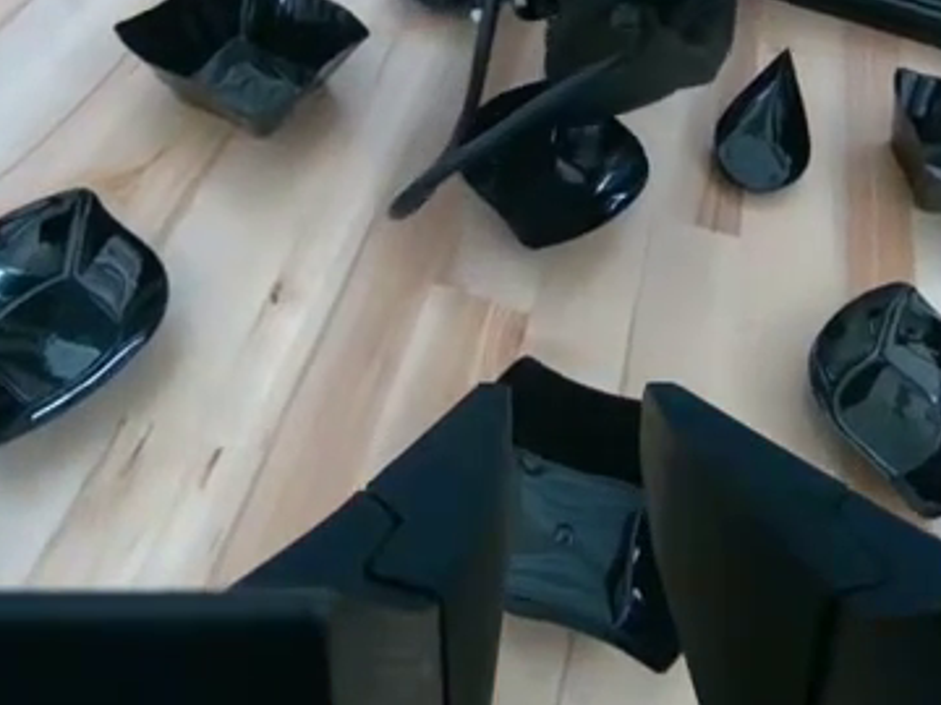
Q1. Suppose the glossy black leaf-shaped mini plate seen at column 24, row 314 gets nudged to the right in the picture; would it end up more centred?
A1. yes

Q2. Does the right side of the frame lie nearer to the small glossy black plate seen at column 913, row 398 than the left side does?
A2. yes

